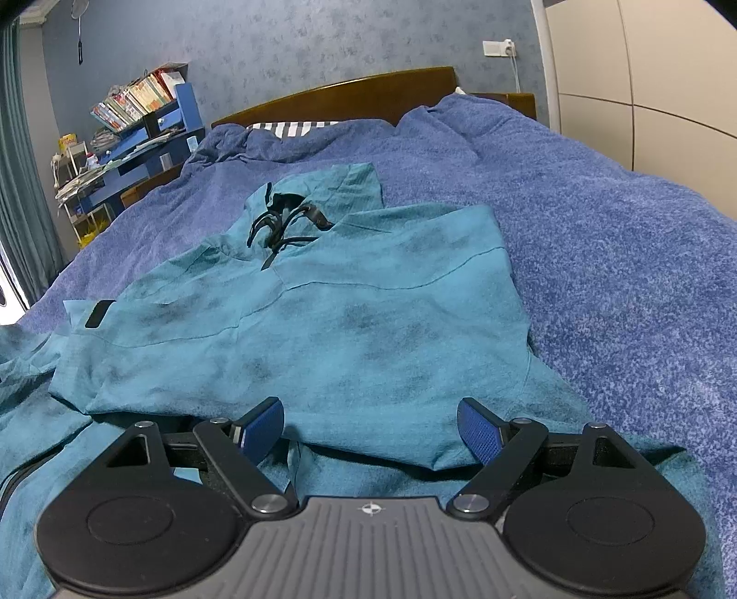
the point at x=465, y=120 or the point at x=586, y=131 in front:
The point at x=465, y=120
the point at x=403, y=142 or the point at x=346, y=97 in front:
The point at x=403, y=142
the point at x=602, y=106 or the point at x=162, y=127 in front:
The point at x=602, y=106
